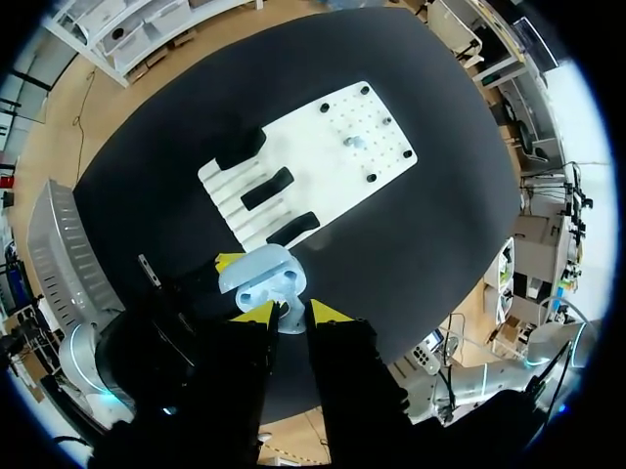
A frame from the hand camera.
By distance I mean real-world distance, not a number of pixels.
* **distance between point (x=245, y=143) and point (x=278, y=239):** 12.4 cm
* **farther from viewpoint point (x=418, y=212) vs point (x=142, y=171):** point (x=418, y=212)
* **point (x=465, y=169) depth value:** 30.4 cm
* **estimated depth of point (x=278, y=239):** 24.6 cm
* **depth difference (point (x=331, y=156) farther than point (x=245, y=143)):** 4.1 cm
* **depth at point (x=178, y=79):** 23.2 cm
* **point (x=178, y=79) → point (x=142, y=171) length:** 16.6 cm
